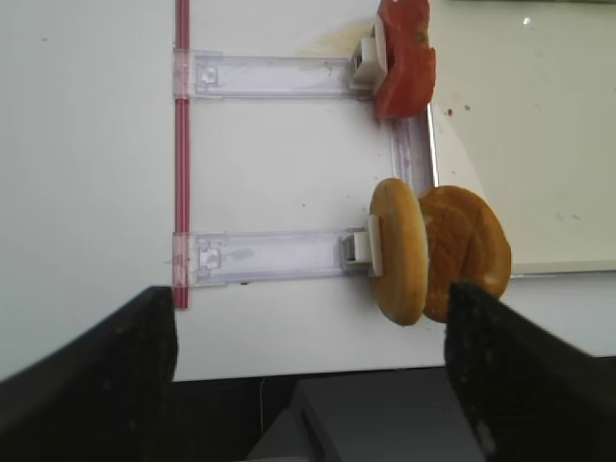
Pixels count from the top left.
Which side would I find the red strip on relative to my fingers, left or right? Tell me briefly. From what I can see, left.
